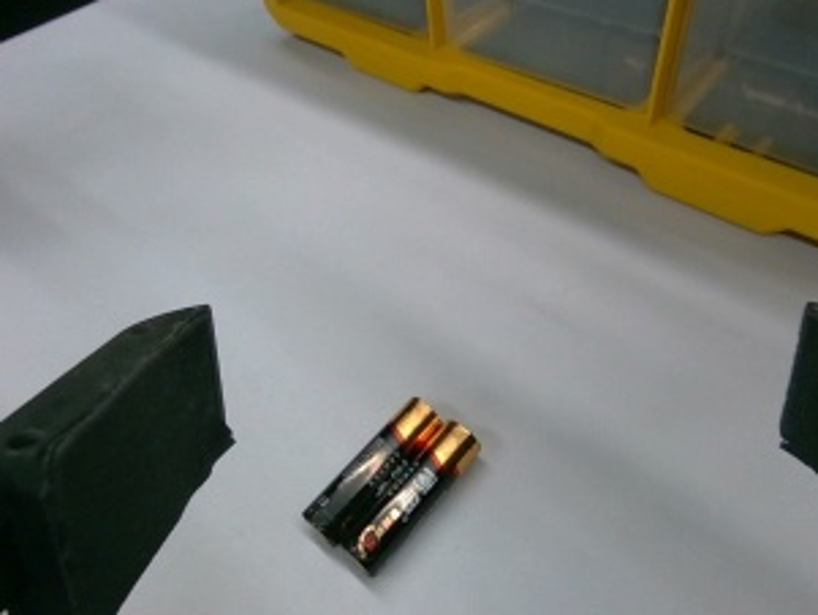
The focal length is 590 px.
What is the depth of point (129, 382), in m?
0.07
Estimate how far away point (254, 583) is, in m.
0.17
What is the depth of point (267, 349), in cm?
22.2
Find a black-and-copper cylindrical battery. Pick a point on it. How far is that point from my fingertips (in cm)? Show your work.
Where the fingertips would meet: pixel (494, 322), depth ~ 11.2 cm
Black-and-copper cylindrical battery: pixel (449, 458), depth ~ 17.7 cm
Forward = object depth - fingertip depth = 17.7 - 11.2 = 6.5 cm
Right of the fingertips ~ -0.8 cm
Down from the fingertips ~ 4.5 cm
Total distance = sqrt(forward**2 + right**2 + down**2) = sqrt(6.5**2 + (-0.8)**2 + 4.5**2) = 7.9 cm
